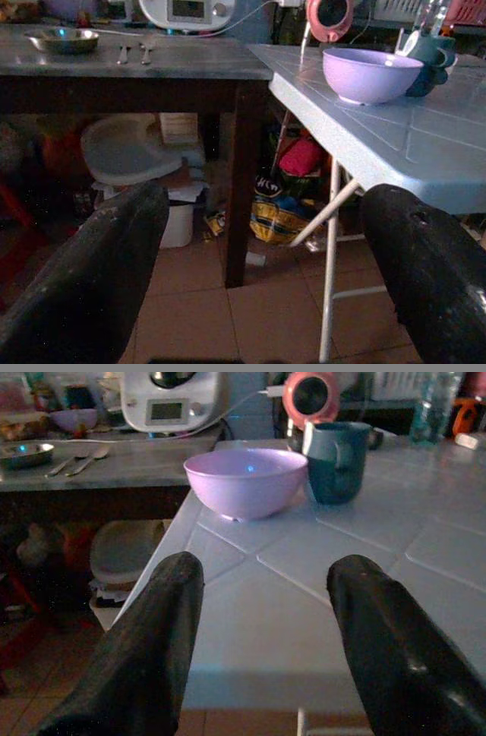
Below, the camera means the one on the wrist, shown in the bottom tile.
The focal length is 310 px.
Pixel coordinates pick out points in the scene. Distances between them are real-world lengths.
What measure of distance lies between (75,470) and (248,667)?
59.2 centimetres

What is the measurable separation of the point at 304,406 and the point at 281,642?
631mm

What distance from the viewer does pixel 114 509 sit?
1.850ft

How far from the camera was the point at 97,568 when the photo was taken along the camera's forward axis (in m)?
0.97

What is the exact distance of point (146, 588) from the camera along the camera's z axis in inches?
3.10

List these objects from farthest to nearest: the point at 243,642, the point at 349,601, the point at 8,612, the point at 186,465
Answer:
the point at 8,612 > the point at 186,465 > the point at 243,642 > the point at 349,601

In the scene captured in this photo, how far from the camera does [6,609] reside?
1.06 m

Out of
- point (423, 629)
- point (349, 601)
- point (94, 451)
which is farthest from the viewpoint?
point (94, 451)

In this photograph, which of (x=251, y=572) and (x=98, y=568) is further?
(x=98, y=568)

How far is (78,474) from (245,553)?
0.44 metres

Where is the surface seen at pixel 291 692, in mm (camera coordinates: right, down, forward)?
(29, 84, 180)

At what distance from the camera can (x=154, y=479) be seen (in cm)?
55.6

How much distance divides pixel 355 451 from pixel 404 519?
0.326 ft

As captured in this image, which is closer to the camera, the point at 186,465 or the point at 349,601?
the point at 349,601

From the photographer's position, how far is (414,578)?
0.26 metres

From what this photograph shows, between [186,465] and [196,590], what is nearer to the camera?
[196,590]

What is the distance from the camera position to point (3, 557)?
902 mm

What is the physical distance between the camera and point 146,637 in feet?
0.20

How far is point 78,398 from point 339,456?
3.013ft

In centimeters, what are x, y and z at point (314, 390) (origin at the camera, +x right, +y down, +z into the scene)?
(15.9, -35.2, 67.1)

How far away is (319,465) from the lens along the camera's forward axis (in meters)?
0.37

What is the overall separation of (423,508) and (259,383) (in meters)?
0.66

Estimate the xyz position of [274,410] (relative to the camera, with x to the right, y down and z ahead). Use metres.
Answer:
(0.094, -0.411, 0.900)
